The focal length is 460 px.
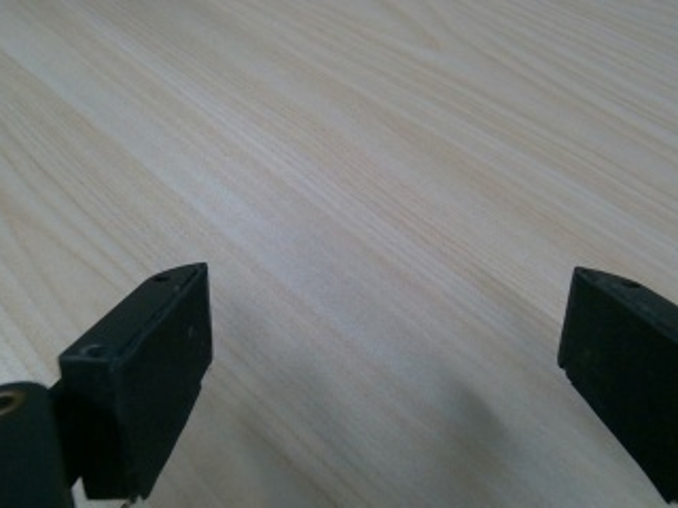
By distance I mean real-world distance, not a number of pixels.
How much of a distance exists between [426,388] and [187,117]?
12.2 cm

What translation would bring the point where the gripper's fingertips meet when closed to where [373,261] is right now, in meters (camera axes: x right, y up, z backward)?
(0.001, 0.004, -0.028)

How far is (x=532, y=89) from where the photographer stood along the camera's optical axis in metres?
0.19

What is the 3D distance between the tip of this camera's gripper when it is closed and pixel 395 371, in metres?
0.03

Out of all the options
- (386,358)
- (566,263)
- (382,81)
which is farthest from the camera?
(382,81)

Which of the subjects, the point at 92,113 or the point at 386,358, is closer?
the point at 386,358

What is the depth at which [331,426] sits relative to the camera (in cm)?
11.4

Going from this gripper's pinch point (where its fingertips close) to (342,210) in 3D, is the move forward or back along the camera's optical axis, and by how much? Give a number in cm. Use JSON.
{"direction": "forward", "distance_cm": 3.7}

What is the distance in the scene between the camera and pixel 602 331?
81 mm

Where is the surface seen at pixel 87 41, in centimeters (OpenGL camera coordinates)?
(-10.0, 8.4, -18.1)

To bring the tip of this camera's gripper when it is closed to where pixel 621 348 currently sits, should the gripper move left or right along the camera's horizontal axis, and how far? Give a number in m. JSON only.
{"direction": "right", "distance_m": 0.039}

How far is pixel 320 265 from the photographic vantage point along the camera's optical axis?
138mm

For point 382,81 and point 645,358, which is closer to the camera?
point 645,358

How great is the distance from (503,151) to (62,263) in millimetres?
151

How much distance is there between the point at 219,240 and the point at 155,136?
0.05 m

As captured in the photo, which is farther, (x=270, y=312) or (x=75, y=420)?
(x=270, y=312)

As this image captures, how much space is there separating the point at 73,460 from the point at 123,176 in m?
0.11

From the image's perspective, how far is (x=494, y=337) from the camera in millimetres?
130

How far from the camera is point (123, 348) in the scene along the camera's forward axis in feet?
0.20

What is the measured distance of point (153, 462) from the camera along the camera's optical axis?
6.8cm

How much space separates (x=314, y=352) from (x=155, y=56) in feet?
0.45

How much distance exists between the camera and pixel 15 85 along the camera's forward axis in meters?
0.17

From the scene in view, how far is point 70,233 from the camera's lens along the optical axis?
0.445ft

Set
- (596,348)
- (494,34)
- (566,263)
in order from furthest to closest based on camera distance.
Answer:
(494,34), (566,263), (596,348)

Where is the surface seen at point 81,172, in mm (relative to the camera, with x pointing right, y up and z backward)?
(-83, 26, -147)

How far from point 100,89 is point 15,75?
0.104ft

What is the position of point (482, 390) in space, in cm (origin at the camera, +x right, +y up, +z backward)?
(3.8, -3.6, -12.2)
